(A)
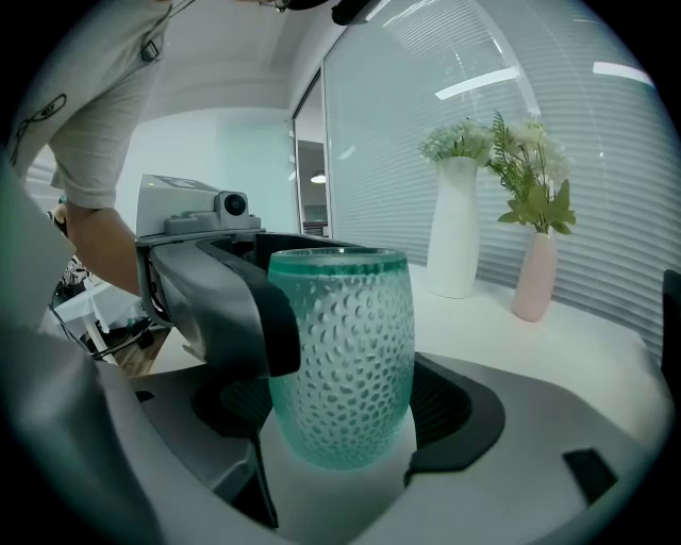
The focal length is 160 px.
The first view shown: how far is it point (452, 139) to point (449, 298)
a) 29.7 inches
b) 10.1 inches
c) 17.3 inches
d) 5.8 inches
b) 10.1 inches
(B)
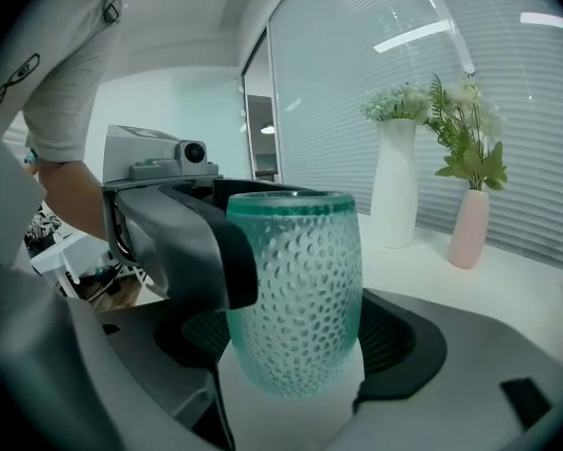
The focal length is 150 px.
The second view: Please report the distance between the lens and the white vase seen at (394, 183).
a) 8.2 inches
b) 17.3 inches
a) 8.2 inches
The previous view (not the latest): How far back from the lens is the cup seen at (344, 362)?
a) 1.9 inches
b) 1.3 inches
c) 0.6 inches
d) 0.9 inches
a) 1.9 inches
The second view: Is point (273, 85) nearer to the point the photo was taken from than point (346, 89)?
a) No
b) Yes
a) No
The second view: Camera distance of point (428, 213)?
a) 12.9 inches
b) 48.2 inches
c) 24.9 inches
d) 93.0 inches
a) 12.9 inches
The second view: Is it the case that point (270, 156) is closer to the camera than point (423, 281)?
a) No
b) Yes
a) No
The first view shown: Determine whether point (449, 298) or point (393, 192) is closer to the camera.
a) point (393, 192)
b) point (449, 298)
b) point (449, 298)
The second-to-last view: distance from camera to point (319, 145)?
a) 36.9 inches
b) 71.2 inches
b) 71.2 inches
